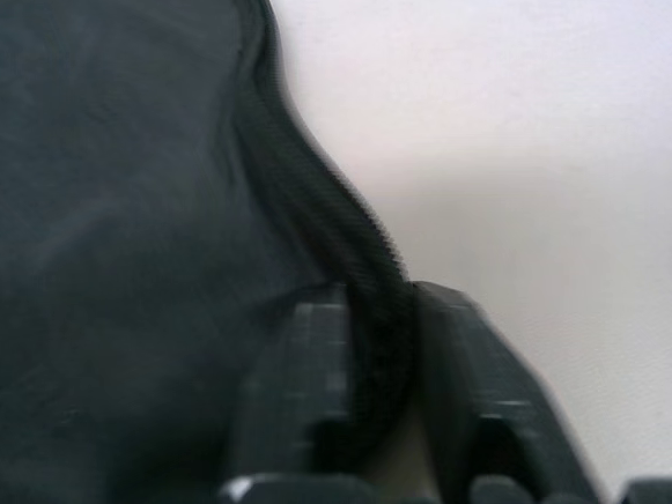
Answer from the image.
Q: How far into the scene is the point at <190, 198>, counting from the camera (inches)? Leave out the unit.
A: 4.2
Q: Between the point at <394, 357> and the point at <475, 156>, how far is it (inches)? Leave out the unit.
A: 2.6
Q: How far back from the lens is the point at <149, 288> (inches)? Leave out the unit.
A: 3.9
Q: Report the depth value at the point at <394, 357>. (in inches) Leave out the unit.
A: 3.3
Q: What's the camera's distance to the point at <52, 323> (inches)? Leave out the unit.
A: 3.8
